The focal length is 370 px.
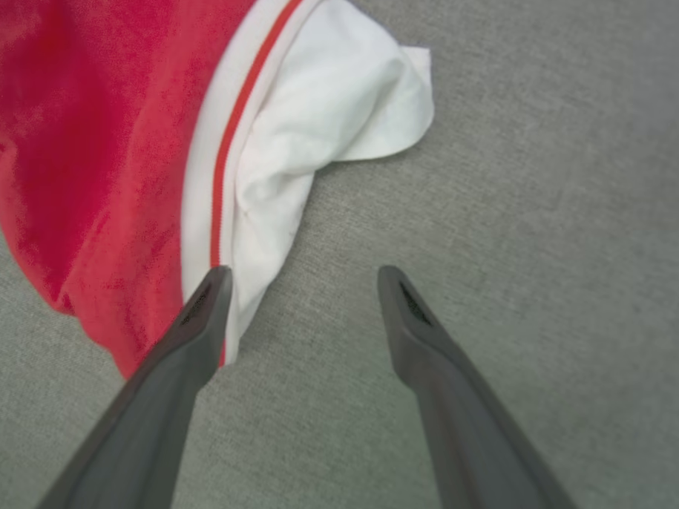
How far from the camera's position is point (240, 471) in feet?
0.45

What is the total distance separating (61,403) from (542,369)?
19.2cm

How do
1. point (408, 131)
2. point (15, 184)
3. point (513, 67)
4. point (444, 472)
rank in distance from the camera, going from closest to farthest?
point (444, 472), point (15, 184), point (408, 131), point (513, 67)

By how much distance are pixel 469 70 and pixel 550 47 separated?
0.04m

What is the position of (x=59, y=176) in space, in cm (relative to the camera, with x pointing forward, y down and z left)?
(10.7, -2.5, 9.1)

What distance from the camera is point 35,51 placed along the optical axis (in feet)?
0.34

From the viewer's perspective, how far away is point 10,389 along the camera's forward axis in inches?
5.29

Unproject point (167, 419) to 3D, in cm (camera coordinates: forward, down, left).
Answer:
(6.5, 3.1, 3.3)

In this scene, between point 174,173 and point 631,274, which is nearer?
point 174,173

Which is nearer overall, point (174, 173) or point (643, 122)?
point (174, 173)

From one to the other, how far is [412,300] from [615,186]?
115 millimetres

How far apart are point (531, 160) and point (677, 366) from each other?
0.10m

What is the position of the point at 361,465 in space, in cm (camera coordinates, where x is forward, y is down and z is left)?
(13.7, 8.0, -0.8)

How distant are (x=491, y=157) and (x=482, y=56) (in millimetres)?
43

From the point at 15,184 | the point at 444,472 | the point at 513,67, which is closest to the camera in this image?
the point at 444,472

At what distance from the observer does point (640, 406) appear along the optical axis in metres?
0.15

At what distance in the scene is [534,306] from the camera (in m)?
0.14

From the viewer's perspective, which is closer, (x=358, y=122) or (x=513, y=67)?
(x=358, y=122)

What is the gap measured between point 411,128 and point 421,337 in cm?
8.1

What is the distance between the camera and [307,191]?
133 millimetres

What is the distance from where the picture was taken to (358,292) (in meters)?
0.14

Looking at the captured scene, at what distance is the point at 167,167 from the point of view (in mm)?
110

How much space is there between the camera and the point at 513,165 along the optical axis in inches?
5.87
